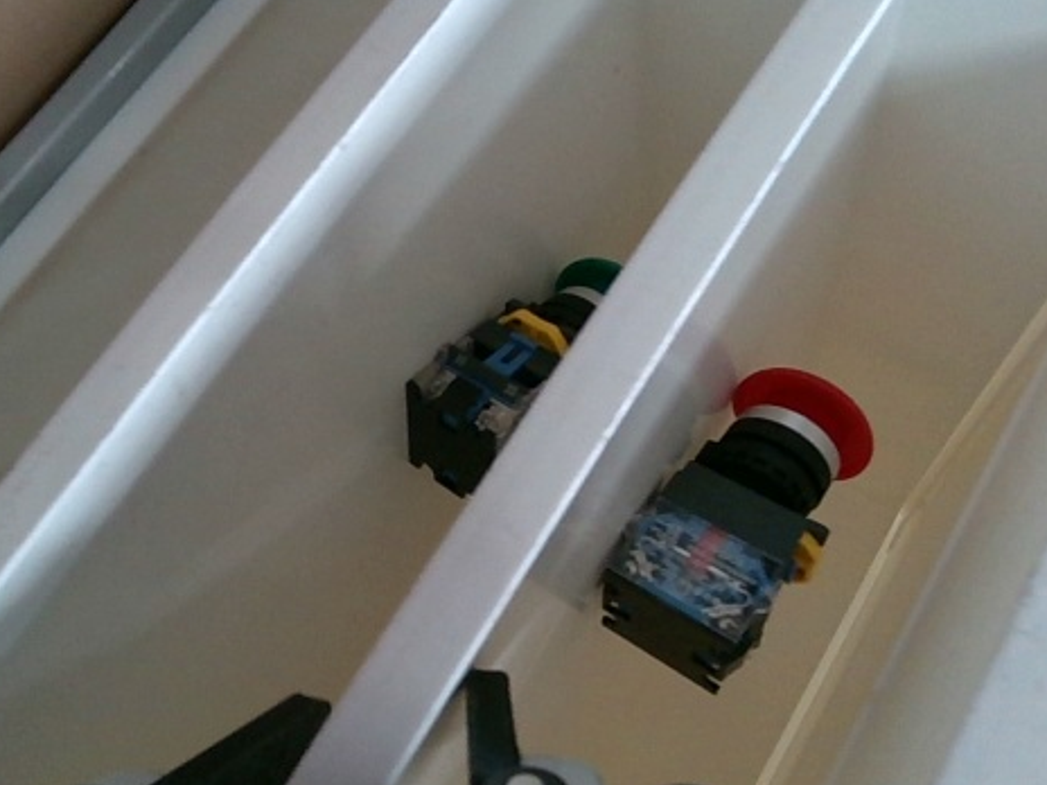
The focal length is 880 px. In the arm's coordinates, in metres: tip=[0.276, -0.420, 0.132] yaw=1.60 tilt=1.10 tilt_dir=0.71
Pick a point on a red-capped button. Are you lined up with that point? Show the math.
Red-capped button: pixel (745, 517)
Where the gripper would land if it went straight down: (184, 552)
Error right in the image ≈ 0.097 m
Error up in the image ≈ -0.023 m (as if seen from straight overhead; perspective puts the point's pixel above the landing spot)
Image right, in the arm's axes = (cos(yaw), sin(yaw)) = (cos(1.60), sin(1.60)) = (-0.029, 1.000)
Image up, in the arm's axes = (-sin(yaw), cos(yaw)) = (-1.000, -0.029)
Move = error right × image right + error up × image up = 0.097 × (-0.029, 1.000) + (-0.023) × (-1.000, -0.029) = (0.020, 0.098) m
Target = tip + move = (0.276, -0.420) + (0.020, 0.098) = (0.296, -0.322) m
Length of the move = √(0.020² + 0.098²) = 0.100 m
Lined up (within 0.02 m)? 0.100 ≥ 0.02, so no
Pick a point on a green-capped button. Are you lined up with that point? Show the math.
Green-capped button: pixel (497, 382)
Where the gripper would land if it went straight down: (184, 552)
Error right in the image ≈ 0.090 m
Error up in the image ≈ -0.014 m (as if seen from straight overhead; perspective puts the point's pixel above the landing spot)
Image right, in the arm's axes = (cos(yaw), sin(yaw)) = (cos(1.60), sin(1.60)) = (-0.029, 1.000)
Image up, in the arm's axes = (-sin(yaw), cos(yaw)) = (-1.000, -0.029)
Move = error right × image right + error up × image up = 0.090 × (-0.029, 1.000) + (-0.014) × (-1.000, -0.029) = (0.011, 0.090) m
Target = tip + move = (0.276, -0.420) + (0.011, 0.090) = (0.287, -0.330) m
Length of the move = √(0.011² + 0.090²) = 0.091 m
Lined up (within 0.02 m)? 0.091 ≥ 0.02, so no
